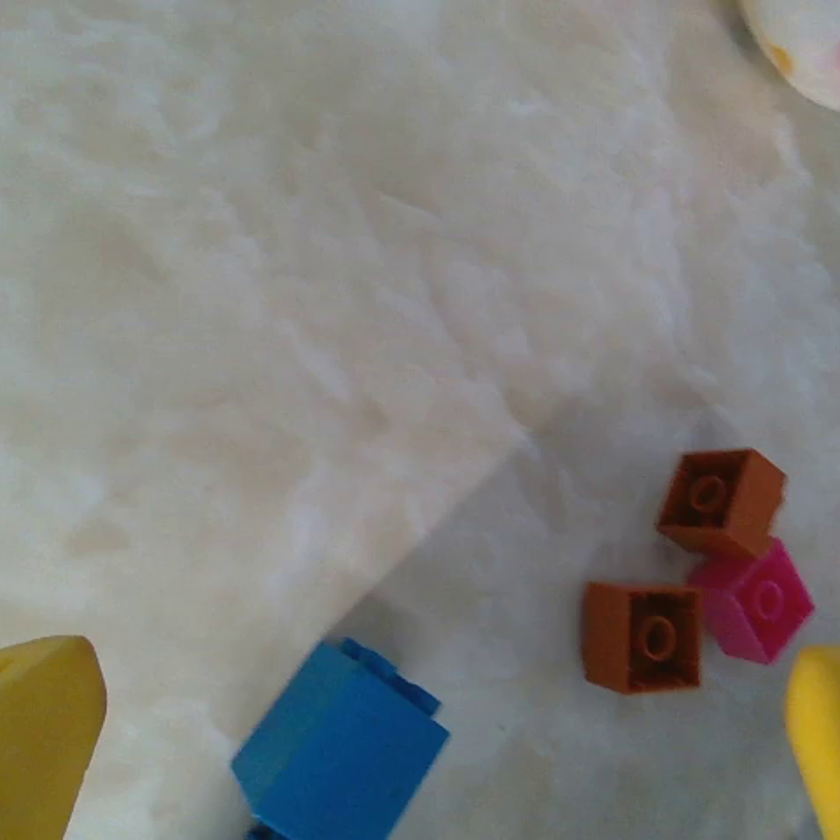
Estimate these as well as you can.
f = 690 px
Prompt: On a centred gripper, which side is a bumper pad against the pink lego @ (755, 599) least needed, right or left?
Response: left

Prompt: Would the pink lego @ (755, 599) get closer to the centre if the camera's view shifted right?
Response: yes

Prompt: Suppose a cable pulls the blue lego @ (335, 762) and the pink lego @ (755, 599) toward the lens at the same speed. Does the blue lego @ (335, 762) arrive first?
Response: yes

Prompt: Of the statements the pink lego @ (755, 599) is nearer or the blue lego @ (335, 762) is nearer, regarding closeness to the lens, which one is an error?
Response: the pink lego is nearer

